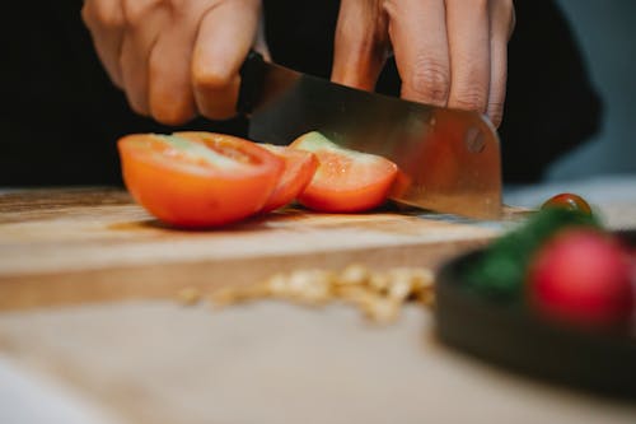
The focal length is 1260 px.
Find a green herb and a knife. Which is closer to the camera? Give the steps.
Green herb: at (519, 252), depth: about 41.5 cm
Knife: at (384, 130), depth: about 60.7 cm
Comparison: 41.5 < 60.7
Closer to the camera: green herb
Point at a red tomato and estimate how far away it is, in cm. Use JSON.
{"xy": [197, 176], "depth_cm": 52.3}
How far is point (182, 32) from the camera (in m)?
0.686
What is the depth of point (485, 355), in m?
0.393
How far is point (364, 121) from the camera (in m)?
0.618
